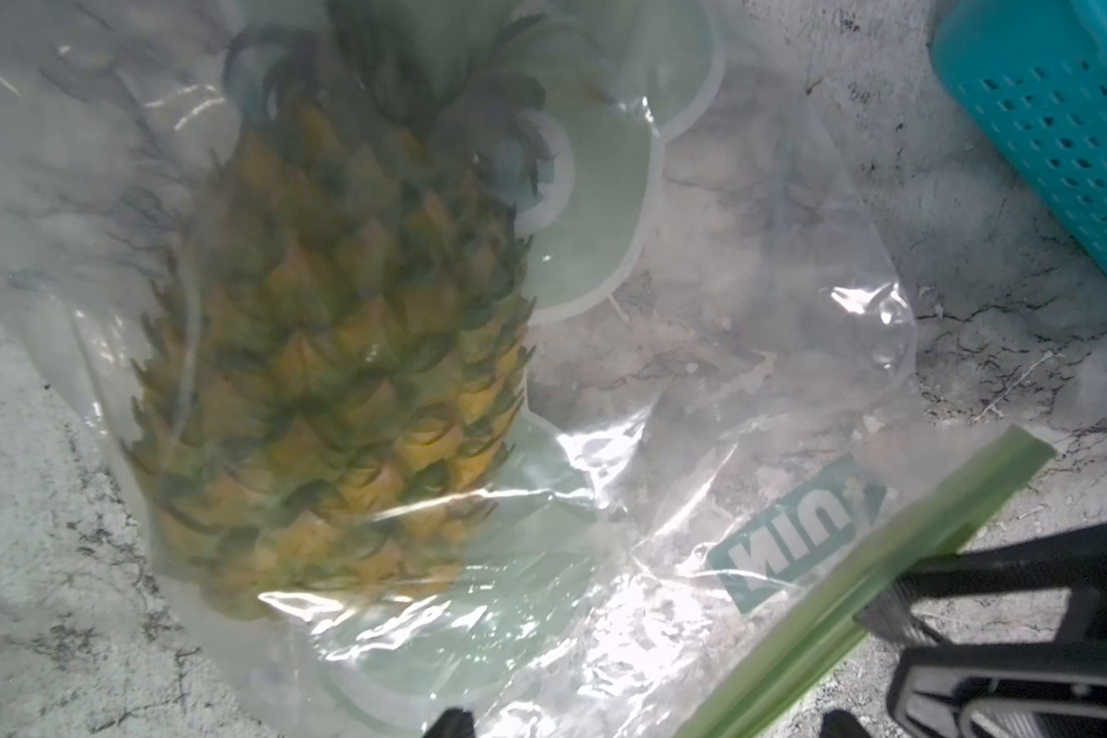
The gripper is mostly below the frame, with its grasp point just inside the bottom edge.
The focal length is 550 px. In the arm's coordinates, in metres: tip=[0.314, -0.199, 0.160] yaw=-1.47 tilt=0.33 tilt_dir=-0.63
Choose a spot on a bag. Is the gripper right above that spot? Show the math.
Bag: pixel (726, 367)
Where the gripper would land: (559, 466)
Gap right in the picture ≈ 0.072 m
Gap up in the picture ≈ 0.039 m
Picture right, in the arm's axes = (cos(yaw), sin(yaw)) = (cos(-1.47), sin(-1.47)) = (0.101, -0.995)
Picture up, in the arm's axes = (-sin(yaw), cos(yaw)) = (0.995, 0.101)
Move = gap right * picture right + gap up * picture up = 0.072 * (0.101, -0.995) + 0.039 * (0.995, 0.101) = (0.046, -0.068) m
New position = tip + move = (0.314, -0.199) + (0.046, -0.068) = (0.360, -0.267) m
Length of the move = sqrt(0.046^2 + (-0.068)^2) = 0.082 m
Lined up (within 0.02 m)? 0.082 >= 0.02, so no
